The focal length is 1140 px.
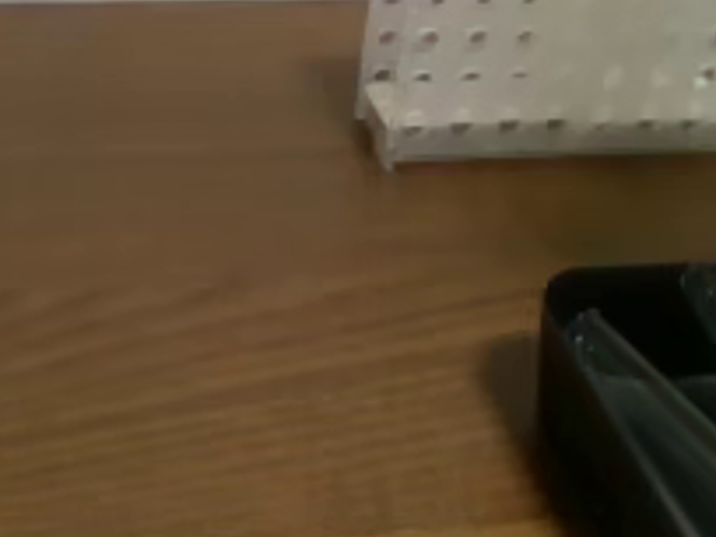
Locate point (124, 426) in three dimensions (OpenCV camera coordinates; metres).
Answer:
(-0.073, 0.049, 0.356)

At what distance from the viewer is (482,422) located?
1.253 feet

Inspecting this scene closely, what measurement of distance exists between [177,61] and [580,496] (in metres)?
0.31

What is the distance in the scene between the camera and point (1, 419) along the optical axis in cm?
35.1

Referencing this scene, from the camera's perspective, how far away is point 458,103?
50.1 cm

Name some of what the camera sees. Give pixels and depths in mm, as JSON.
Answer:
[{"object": "white rack", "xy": [580, 57], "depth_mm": 502}]

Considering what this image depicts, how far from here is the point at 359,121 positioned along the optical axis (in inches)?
21.09

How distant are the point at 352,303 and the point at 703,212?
0.567ft

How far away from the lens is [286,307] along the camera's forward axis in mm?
416

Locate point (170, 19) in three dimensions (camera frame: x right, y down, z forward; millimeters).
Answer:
(-103, -136, 606)

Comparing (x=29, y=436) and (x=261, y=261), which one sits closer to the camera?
(x=29, y=436)

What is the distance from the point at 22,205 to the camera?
44.7 cm

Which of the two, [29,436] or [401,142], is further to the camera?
[401,142]

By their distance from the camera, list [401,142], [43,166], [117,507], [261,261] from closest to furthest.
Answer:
[117,507] < [261,261] < [43,166] < [401,142]

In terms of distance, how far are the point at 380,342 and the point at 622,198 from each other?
15.4cm

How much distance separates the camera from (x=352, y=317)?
1.370ft

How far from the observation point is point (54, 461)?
34.1cm

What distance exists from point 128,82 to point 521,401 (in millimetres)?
259
